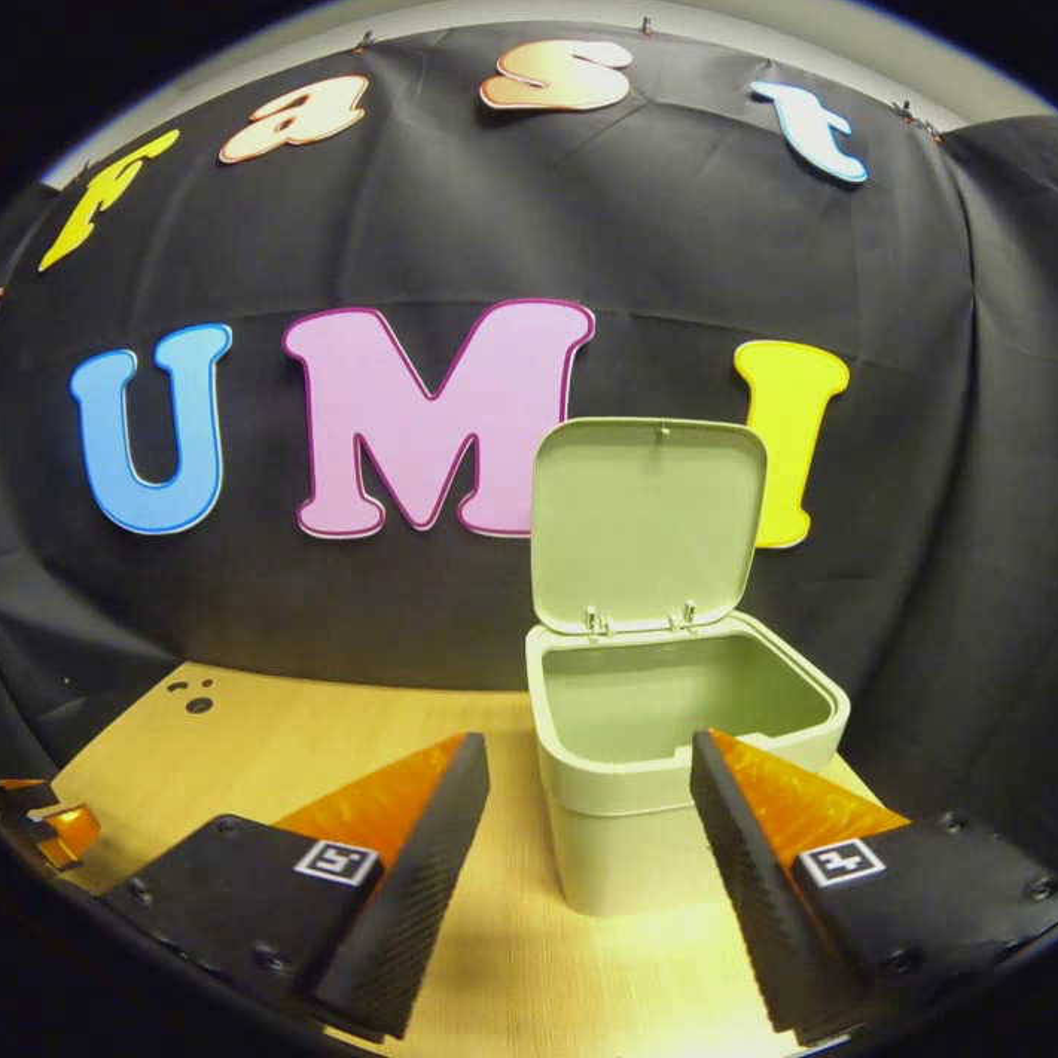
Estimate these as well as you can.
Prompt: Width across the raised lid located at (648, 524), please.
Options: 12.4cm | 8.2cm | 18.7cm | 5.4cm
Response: 18.7cm

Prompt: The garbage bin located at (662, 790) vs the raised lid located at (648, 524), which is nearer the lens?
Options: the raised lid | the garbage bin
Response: the garbage bin

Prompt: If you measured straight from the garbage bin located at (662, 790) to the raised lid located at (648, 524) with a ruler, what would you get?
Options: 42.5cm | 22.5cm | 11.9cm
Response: 22.5cm

